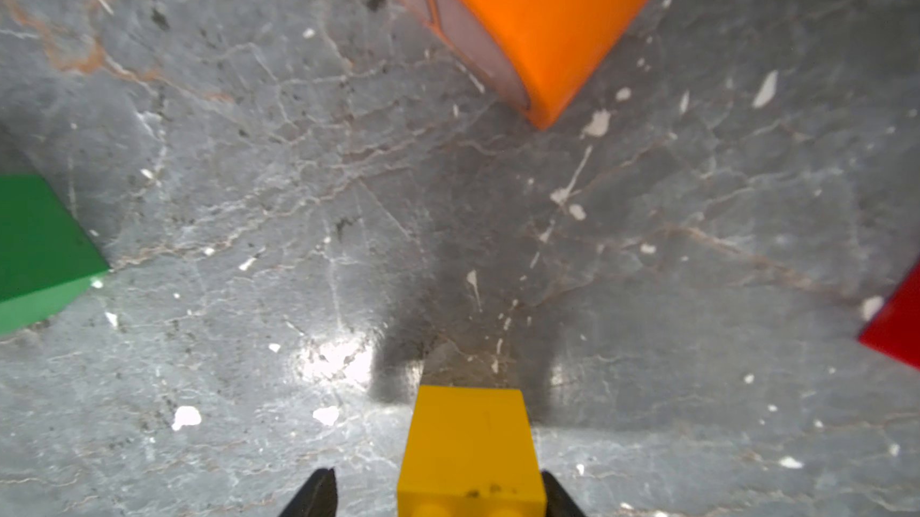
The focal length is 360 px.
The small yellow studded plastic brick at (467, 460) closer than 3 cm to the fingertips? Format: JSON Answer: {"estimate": true}
